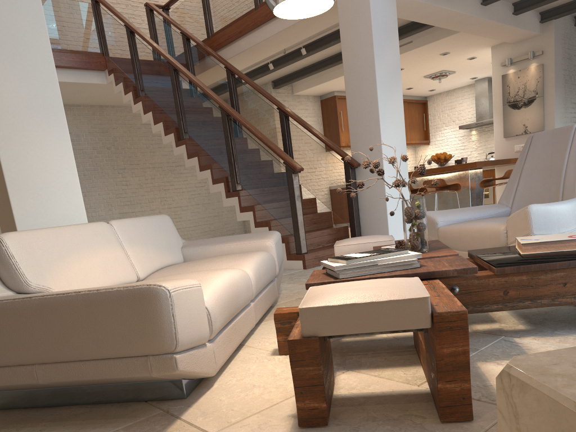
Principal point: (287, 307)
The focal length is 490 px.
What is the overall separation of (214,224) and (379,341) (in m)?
8.85

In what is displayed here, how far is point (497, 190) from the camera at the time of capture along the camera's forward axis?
8.70 m

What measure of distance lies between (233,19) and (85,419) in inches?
268

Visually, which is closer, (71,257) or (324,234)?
(71,257)

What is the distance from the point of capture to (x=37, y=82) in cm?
310

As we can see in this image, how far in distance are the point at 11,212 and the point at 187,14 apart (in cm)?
621

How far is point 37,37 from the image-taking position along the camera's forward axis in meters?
3.08

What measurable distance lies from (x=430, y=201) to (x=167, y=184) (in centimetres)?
537

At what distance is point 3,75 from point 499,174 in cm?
789

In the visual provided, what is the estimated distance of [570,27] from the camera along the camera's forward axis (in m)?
7.85

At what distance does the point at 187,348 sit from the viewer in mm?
1807

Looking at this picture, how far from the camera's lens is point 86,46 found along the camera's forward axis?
24.4 ft

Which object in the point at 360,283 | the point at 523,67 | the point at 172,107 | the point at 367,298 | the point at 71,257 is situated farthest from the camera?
the point at 523,67

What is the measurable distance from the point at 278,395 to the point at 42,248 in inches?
48.7

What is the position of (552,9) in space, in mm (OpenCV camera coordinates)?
(3969, -4471, 7354)

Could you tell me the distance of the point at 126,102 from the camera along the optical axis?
7389 millimetres

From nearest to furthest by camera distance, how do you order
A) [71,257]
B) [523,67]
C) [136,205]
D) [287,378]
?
[287,378] < [71,257] < [523,67] < [136,205]

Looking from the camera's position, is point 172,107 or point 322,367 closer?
point 322,367

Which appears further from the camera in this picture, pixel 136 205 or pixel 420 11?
pixel 136 205

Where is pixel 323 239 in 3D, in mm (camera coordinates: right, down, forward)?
(415, -785, 5701)

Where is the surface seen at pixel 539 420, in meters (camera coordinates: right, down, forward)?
(0.27, 0.12, 0.52)

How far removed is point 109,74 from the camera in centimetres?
756

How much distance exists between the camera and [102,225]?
2.73 meters
